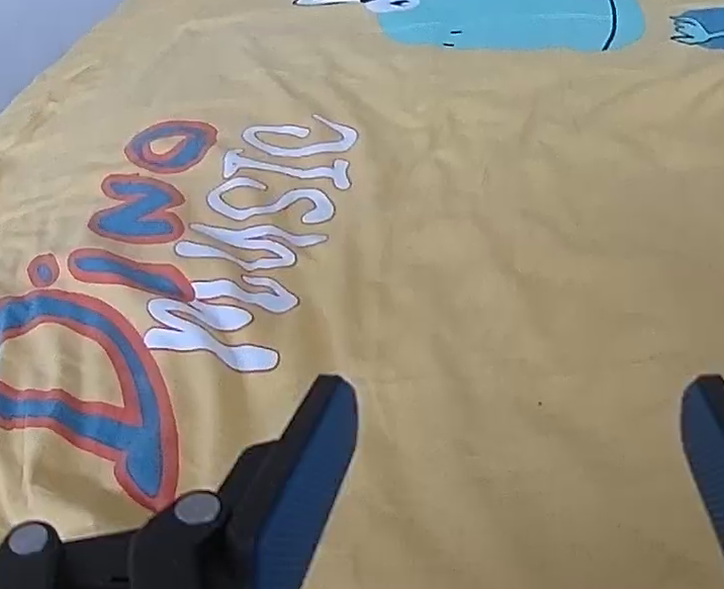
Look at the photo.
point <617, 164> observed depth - 0.449 meters
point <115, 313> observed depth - 0.429 meters
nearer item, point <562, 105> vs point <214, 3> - Point <562, 105>
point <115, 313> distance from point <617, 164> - 0.397 meters
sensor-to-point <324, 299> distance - 0.407 meters
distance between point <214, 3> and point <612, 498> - 0.869 meters
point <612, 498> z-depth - 0.276 meters
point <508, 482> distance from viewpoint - 0.295 meters
